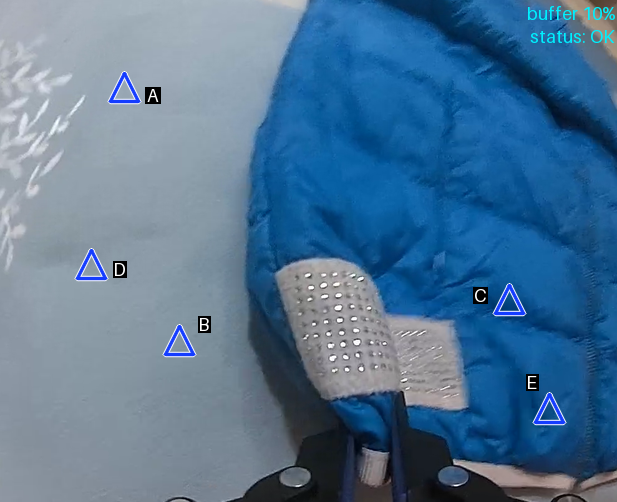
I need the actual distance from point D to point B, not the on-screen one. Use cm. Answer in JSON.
{"result_cm": 4.7}
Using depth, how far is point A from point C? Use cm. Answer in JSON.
{"result_cm": 22.1}
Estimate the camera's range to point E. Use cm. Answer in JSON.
{"result_cm": 15.0}
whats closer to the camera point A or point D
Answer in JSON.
{"result": "point D"}
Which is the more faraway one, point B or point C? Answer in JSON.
{"result": "point C"}
